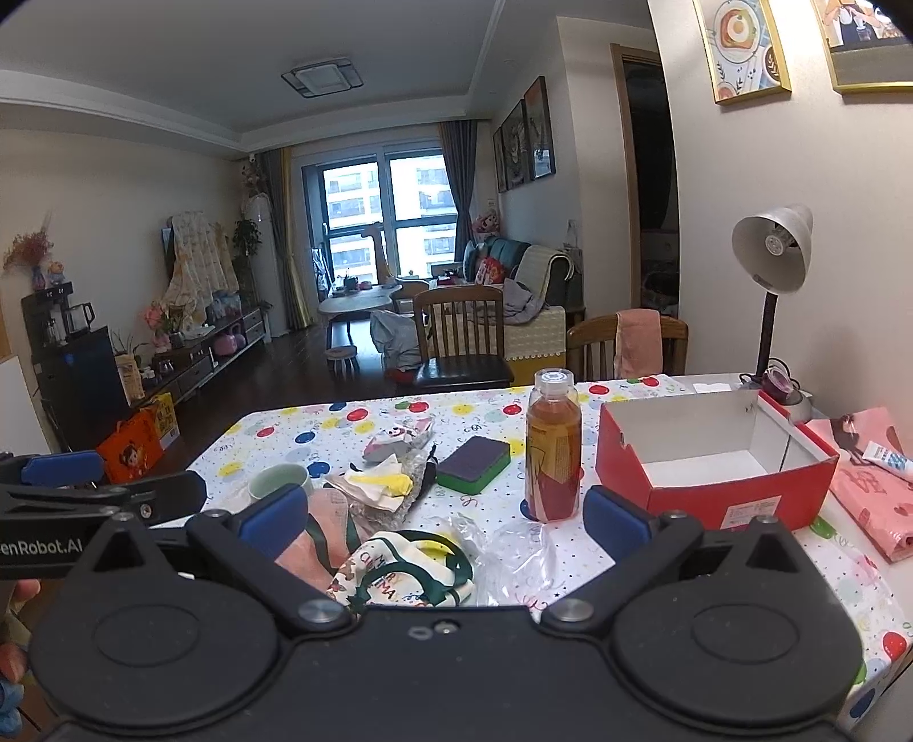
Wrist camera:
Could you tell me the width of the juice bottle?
Roughly 0.061 metres.

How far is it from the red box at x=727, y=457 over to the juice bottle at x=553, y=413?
Around 0.338 metres.

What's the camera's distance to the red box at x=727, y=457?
I'd say 0.542 metres.

